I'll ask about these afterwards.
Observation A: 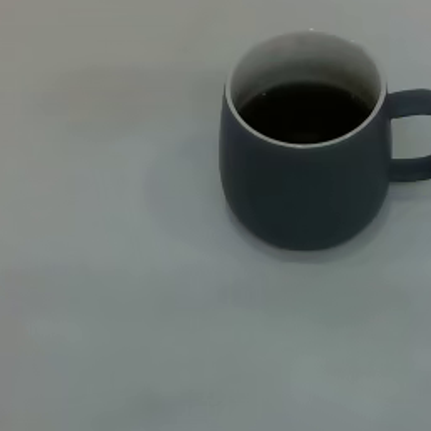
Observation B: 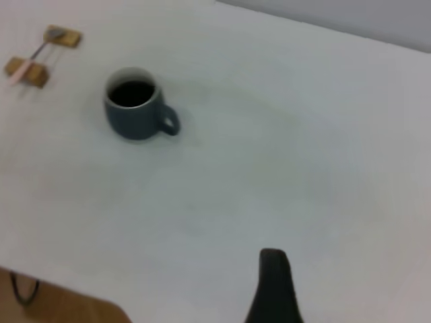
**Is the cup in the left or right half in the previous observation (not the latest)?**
Right

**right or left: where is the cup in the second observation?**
Left

